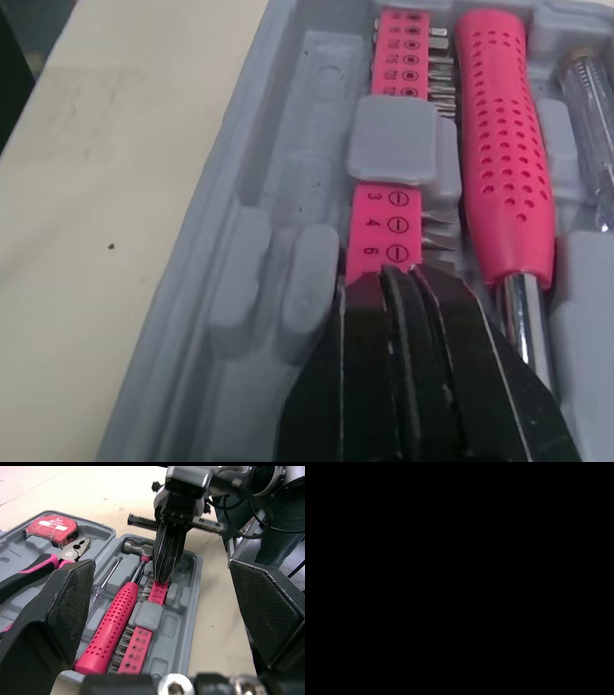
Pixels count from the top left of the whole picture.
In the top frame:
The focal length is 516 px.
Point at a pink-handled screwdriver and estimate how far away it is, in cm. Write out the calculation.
Pixel: (505, 163)
Edges: (465, 204), (552, 197)
Span in the image = √((552 - 465)² + (204 - 197)²) = 87 px
True span ≈ 2.0 cm
Distance from the camera = focal length × true span / span in the image = 516 × 2.0 / 87 = 11.9 cm
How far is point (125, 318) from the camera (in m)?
0.115
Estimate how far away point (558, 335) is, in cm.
10.5
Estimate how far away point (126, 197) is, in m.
0.137
